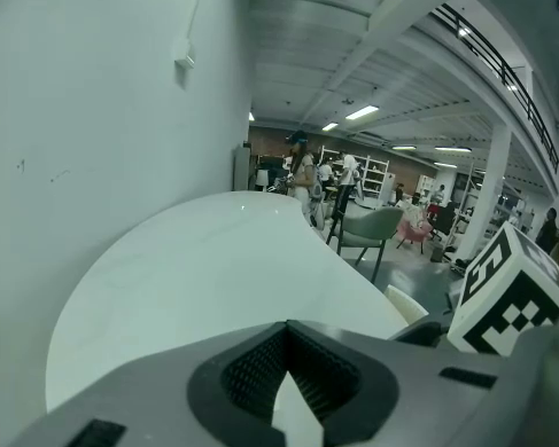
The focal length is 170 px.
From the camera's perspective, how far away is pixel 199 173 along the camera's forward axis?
86.6cm

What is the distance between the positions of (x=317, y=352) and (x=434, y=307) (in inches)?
77.58

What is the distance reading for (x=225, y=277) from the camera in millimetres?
298

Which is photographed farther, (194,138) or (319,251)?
(194,138)

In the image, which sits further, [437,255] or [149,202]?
[437,255]

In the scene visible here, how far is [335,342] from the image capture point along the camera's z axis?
67 millimetres

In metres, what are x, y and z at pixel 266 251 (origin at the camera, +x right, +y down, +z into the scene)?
(-0.030, 0.066, 0.404)

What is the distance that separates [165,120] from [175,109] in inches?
3.05

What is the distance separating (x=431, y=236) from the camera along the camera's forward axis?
3.938 metres

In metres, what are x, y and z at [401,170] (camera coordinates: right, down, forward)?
(3.605, -1.652, 4.482)

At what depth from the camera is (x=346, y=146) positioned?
4729mm

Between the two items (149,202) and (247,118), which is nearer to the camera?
(149,202)

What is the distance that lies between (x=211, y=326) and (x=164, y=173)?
1.896ft

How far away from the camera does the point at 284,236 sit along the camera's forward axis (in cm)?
49.1

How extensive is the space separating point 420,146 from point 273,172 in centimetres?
452.6

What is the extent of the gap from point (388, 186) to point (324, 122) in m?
2.633

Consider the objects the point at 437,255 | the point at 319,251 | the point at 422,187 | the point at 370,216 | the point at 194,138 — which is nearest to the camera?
the point at 319,251

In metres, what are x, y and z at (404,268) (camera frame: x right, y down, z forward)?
(1.540, 0.538, 1.811)

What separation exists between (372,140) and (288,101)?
2.635m

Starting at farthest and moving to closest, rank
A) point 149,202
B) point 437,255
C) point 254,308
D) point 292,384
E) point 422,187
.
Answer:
point 422,187 → point 437,255 → point 149,202 → point 254,308 → point 292,384

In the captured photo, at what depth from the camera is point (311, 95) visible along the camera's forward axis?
3.428 meters

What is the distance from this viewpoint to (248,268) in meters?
0.333

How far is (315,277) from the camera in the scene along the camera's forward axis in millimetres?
330
